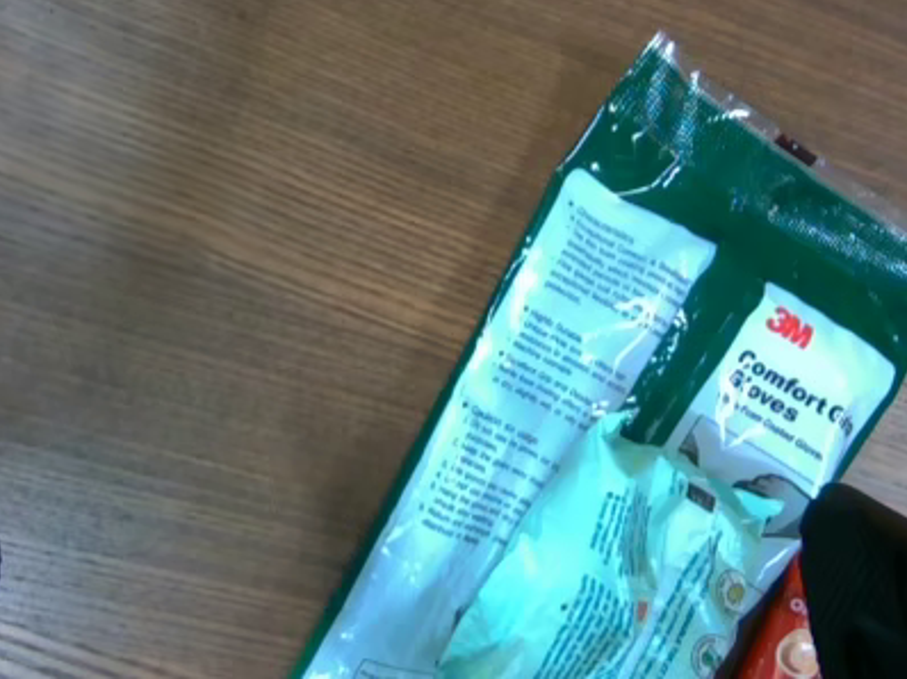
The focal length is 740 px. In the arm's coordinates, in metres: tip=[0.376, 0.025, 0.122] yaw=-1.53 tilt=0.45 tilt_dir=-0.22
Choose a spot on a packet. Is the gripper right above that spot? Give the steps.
Packet: at (700, 231)
Going straight down, the gripper lands at: (359, 369)
Error right in the picture ≈ 0.104 m
Error up in the picture ≈ 0.044 m
Picture right, in the arm's axes = (cos(yaw), sin(yaw)) = (cos(-1.53), sin(-1.53)) = (0.041, -0.999)
Picture up, in the arm's axes = (-sin(yaw), cos(yaw)) = (0.999, 0.041)
Move = error right · picture right + error up · picture up = 0.104 · (0.041, -0.999) + 0.044 · (0.999, 0.041) = (0.048, -0.102) m
New position = tip + move = (0.376, 0.025) + (0.048, -0.102) = (0.424, -0.077) m
Length of the move = √(0.048² + (-0.102)²) = 0.113 m
Lined up (within 0.02 m)? 0.113 ≥ 0.02, so no
